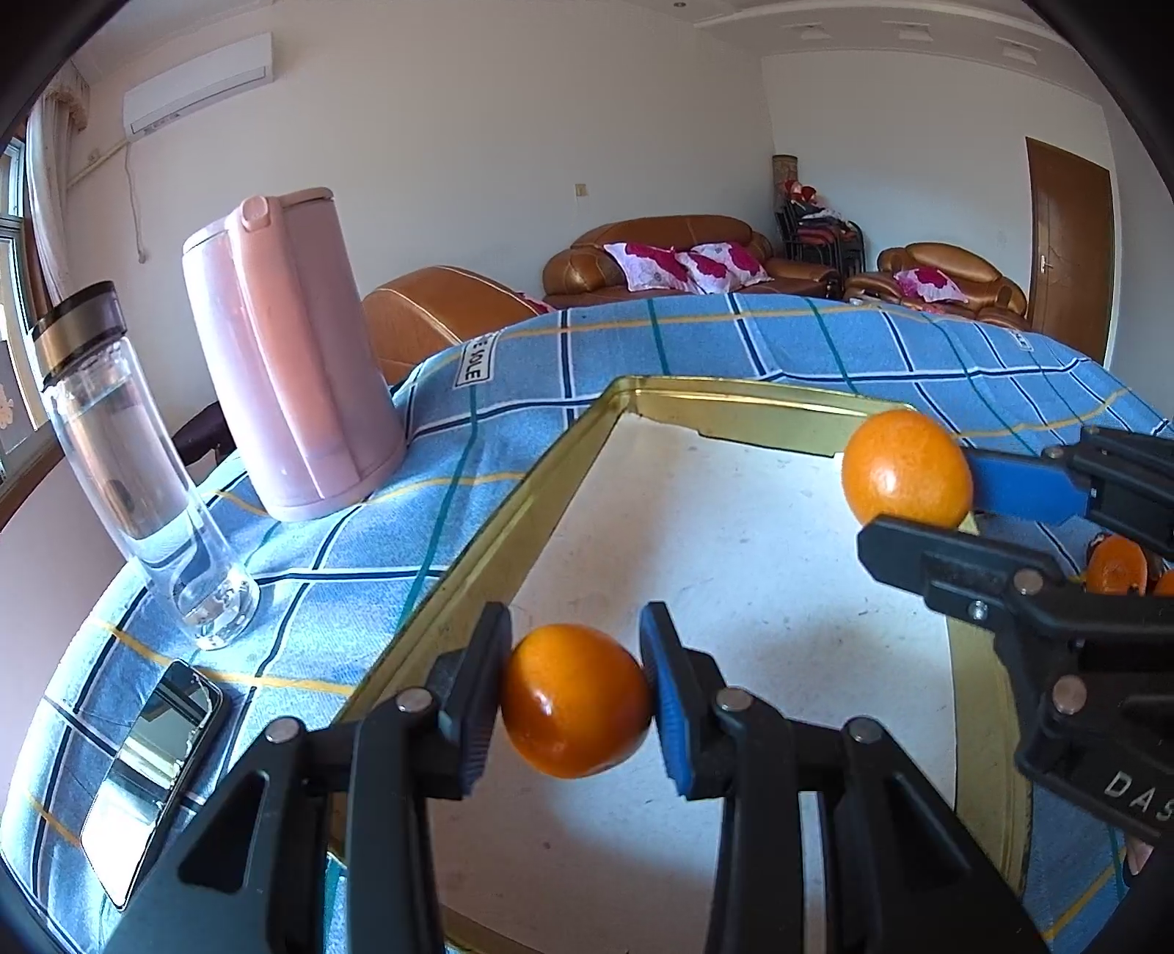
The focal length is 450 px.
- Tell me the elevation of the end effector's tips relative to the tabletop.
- To bring its tips level with the tabletop, the hand must descend 4.5 centimeters.
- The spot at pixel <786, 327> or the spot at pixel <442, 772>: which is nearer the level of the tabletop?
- The one that's lower is the spot at pixel <786, 327>.
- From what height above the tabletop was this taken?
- The camera is 15.0 centimeters above the tabletop.
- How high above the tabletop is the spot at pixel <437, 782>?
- Measured up from the tabletop, the spot at pixel <437, 782> is at 7.9 centimeters.
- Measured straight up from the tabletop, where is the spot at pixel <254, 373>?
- Measured up from the tabletop, the spot at pixel <254, 373> is at 11.2 centimeters.
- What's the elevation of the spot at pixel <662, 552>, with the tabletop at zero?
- Measured up from the tabletop, the spot at pixel <662, 552> is at 0.0 centimeters.
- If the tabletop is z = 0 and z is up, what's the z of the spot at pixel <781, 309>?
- Measured up from the tabletop, the spot at pixel <781, 309> is at 4.9 centimeters.
